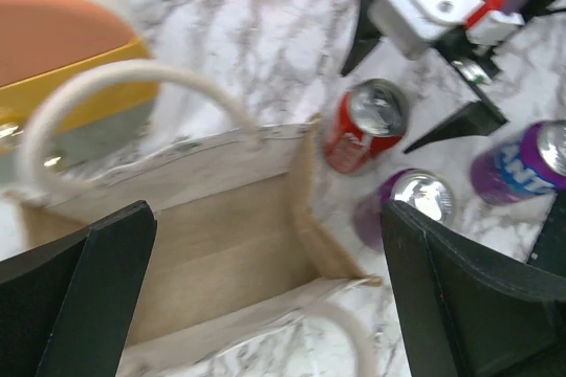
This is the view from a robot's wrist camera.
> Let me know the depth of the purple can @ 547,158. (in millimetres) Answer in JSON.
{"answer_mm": 350}
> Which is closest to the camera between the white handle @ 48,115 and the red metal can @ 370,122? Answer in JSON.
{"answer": "white handle"}
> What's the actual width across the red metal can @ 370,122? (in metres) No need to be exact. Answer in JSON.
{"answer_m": 0.06}
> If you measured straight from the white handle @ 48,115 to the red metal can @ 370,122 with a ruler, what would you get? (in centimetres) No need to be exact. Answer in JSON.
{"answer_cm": 24}
